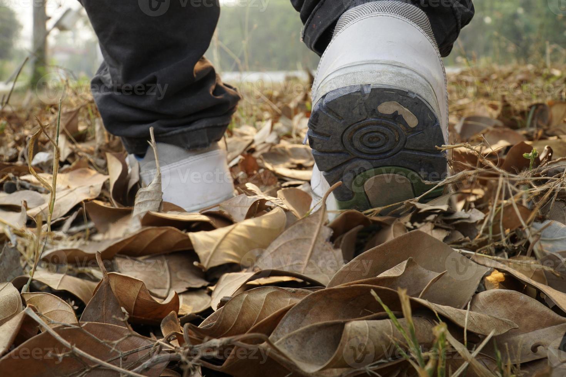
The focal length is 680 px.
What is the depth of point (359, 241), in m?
0.441
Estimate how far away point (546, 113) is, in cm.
62.5
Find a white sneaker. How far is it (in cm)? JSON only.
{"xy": [190, 175], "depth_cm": 49.2}
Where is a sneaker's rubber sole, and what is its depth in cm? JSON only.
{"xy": [376, 145], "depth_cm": 39.6}
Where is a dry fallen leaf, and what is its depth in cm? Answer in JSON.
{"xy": [424, 257], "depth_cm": 35.7}
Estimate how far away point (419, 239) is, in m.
0.356
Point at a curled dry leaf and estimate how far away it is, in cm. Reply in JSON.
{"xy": [372, 309], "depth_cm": 32.2}
